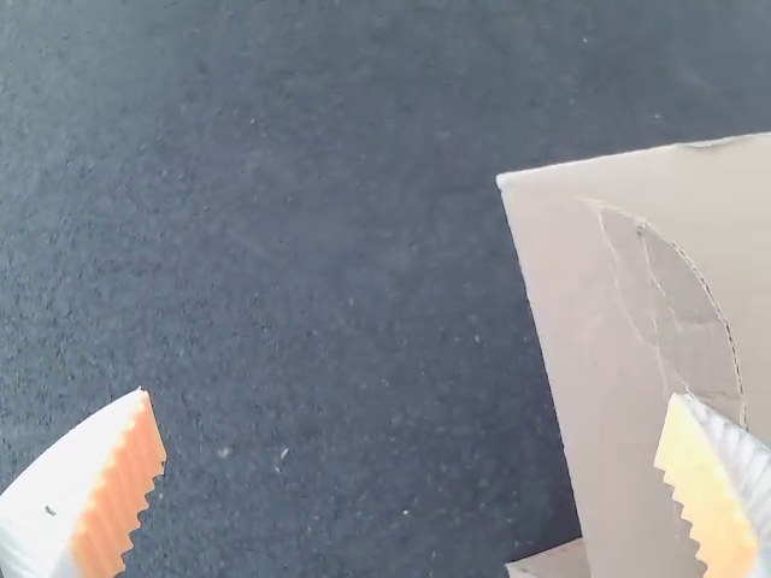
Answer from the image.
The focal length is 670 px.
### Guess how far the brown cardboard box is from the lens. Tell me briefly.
Estimated at 0.194 metres.

